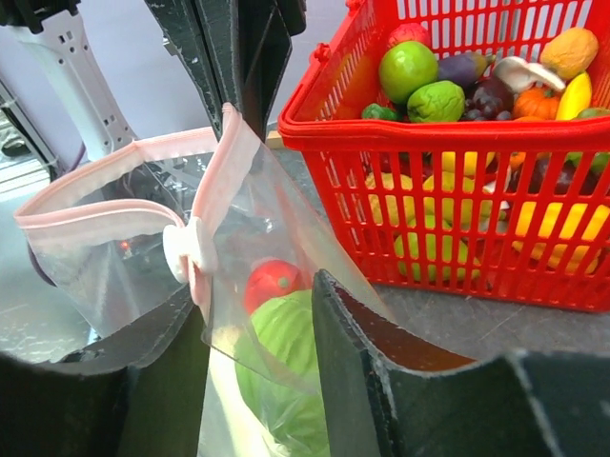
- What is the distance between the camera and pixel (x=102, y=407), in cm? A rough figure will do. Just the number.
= 5
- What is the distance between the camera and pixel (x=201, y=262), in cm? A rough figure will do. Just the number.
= 12
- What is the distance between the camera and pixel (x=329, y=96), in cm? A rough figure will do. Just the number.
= 43
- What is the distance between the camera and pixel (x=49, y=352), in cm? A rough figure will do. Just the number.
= 52
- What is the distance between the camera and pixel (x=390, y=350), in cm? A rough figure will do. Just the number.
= 8
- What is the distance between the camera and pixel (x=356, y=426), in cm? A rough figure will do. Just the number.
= 7
